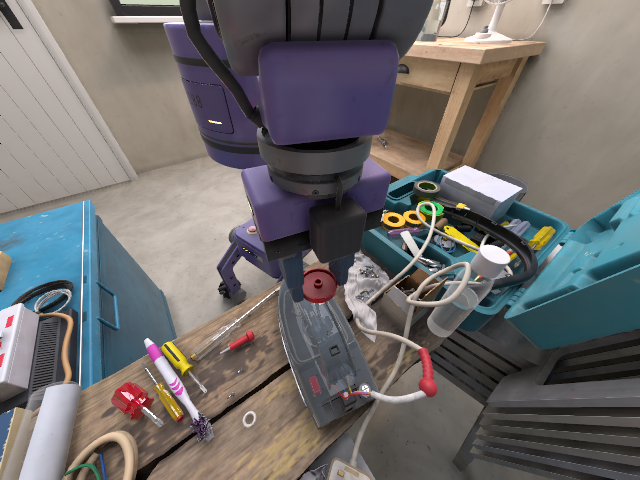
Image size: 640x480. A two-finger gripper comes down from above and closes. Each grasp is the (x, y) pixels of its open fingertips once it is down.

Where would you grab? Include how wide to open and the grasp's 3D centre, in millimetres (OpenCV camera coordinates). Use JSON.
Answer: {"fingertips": [[119, 425], [158, 386]], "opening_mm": 47, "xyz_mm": [-222, 204, 283]}

